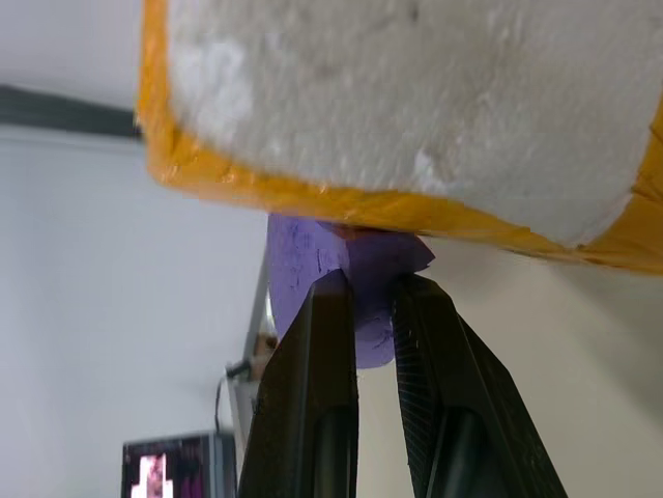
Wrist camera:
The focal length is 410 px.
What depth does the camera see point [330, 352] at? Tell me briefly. Roughly 0.068 m.
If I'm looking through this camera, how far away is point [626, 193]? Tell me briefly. Somewhere near 0.063 m.
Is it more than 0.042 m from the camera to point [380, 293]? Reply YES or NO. YES
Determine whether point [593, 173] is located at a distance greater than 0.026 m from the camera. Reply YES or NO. YES
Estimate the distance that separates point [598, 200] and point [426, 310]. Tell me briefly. About 0.033 m, straight-line.
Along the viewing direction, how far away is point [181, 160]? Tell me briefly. Somewhere near 0.064 m.
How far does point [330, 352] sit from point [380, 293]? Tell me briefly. I get 0.028 m.
